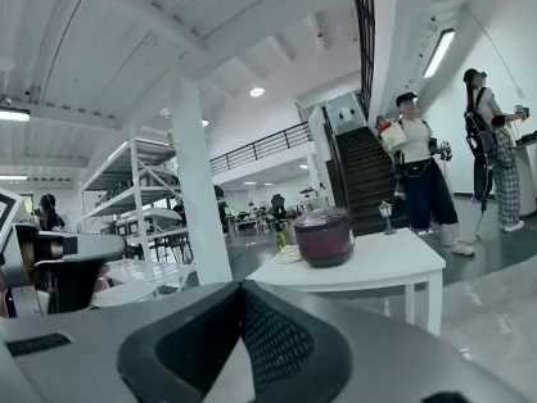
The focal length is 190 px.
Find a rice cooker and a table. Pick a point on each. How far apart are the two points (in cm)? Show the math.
Rice cooker: pixel (324, 239), depth ≈ 74.7 cm
Table: pixel (389, 261), depth ≈ 65.0 cm
Difference across the image ≈ 27.5 cm
Depth difference = 74.7 − 65.0 = 9.7 cm
Distance = √(difference across the image² + depth difference²) = √(27.5² + 9.7²) = 29.2 cm
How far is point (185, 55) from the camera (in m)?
1.916
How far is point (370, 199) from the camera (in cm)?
323.7
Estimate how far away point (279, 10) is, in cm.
137.8
